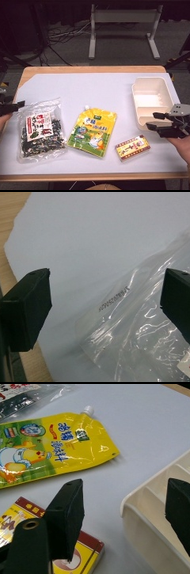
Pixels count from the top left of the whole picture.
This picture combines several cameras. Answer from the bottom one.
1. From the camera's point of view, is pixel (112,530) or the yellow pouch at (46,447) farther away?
The yellow pouch at (46,447)
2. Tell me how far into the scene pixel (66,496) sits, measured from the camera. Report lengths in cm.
8.3 cm
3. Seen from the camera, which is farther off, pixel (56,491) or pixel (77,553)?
Pixel (56,491)
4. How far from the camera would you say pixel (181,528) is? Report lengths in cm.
7.8 cm
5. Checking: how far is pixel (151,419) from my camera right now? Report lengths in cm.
34.4 cm
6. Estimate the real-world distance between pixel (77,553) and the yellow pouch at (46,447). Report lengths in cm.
17.9 cm
